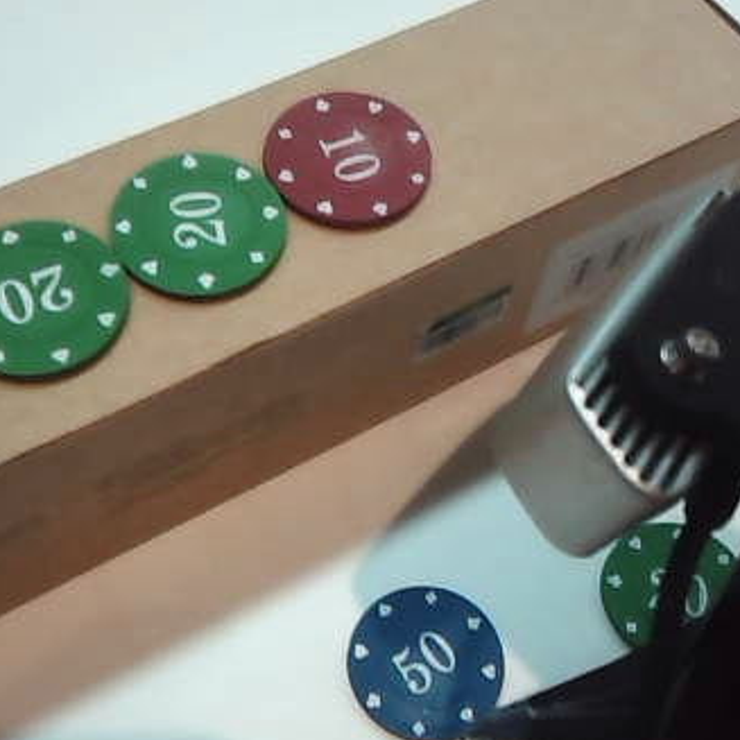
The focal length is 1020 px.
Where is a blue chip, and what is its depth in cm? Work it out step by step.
Position in the image: (428, 661)
Edges: (372, 715), (478, 610)
Span in the image = sqrt((478 - 372)^2 + (715 - 610)^2) = 149 px
True span: about 3.8 cm
Depth = focal length * true span / span in the image = 1020 * 3.8 / 149 = 26.0 cm
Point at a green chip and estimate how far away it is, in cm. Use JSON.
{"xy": [35, 295], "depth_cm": 21.4}
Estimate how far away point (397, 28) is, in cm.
35.0
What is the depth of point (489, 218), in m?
0.233
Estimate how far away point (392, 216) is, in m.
0.230
